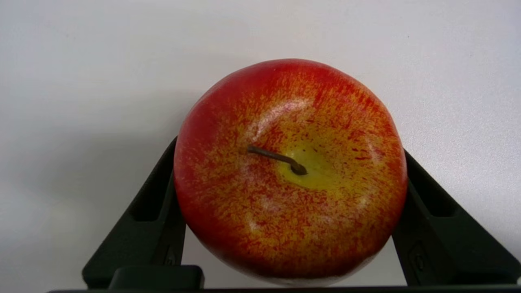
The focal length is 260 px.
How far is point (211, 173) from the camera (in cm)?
7.2
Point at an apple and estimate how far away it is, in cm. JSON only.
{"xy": [294, 225], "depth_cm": 6.8}
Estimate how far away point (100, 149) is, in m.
0.146
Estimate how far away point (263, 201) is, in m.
0.070
